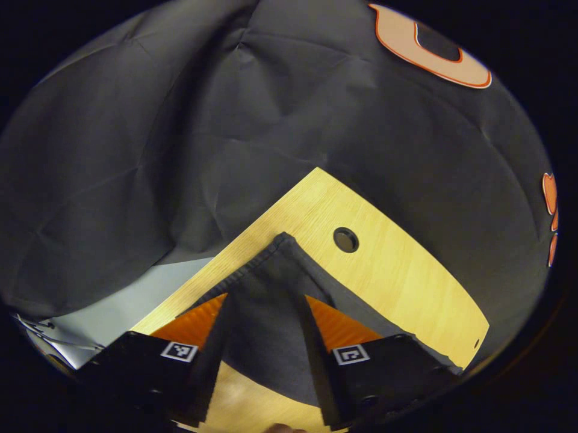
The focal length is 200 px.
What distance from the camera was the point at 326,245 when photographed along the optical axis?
322 millimetres

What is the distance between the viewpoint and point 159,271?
791 millimetres

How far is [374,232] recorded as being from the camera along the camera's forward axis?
380 mm

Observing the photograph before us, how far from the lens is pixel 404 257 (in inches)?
14.38

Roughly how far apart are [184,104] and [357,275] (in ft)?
1.85

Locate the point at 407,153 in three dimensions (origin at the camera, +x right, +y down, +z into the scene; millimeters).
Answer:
(257, -151, 335)

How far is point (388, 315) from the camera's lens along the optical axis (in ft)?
0.89

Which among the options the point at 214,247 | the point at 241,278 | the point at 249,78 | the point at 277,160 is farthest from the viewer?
the point at 214,247

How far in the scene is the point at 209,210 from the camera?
2.203ft

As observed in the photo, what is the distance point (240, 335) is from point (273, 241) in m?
0.17

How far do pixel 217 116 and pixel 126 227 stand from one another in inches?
19.28

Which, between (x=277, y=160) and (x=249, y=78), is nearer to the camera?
(x=249, y=78)

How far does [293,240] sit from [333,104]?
34.1 centimetres

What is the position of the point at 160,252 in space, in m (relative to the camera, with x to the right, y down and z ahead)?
(-0.570, 0.182, 0.709)

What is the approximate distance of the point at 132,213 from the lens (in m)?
0.45

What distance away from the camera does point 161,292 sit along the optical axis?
29.48 inches

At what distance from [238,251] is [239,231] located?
0.47 m

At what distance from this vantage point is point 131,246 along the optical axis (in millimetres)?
537

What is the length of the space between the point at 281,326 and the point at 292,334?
0.02 metres

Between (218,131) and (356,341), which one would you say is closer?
(356,341)

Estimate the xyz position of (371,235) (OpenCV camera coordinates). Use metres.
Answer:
(0.171, 0.043, 0.371)

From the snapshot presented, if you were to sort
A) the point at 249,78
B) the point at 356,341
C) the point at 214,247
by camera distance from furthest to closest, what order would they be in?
the point at 214,247
the point at 249,78
the point at 356,341

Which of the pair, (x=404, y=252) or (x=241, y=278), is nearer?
(x=241, y=278)
